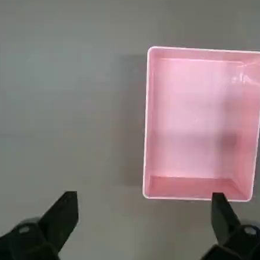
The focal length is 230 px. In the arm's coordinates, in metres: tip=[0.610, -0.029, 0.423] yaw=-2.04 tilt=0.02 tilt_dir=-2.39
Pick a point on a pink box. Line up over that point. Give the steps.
Pink box: at (204, 122)
Where the gripper would land: (153, 120)
Gap right in the image ~ 0.126 m
Gap up in the image ~ -0.008 m
Image right, in the arm's axes = (cos(yaw), sin(yaw)) = (cos(-2.04), sin(-2.04)) = (-0.452, -0.892)
Image up, in the arm's axes = (-sin(yaw), cos(yaw)) = (0.892, -0.452)
Move = gap right * image right + gap up * image up = 0.126 * (-0.452, -0.892) + (-0.008) * (0.892, -0.452) = (-0.064, -0.109) m
New position = tip + move = (0.610, -0.029) + (-0.064, -0.109) = (0.546, -0.138) m
Length of the move = sqrt((-0.064)**2 + (-0.109)**2) = 0.126 m
Already lined up (within 0.02 m)? 0.126 >= 0.02, so no
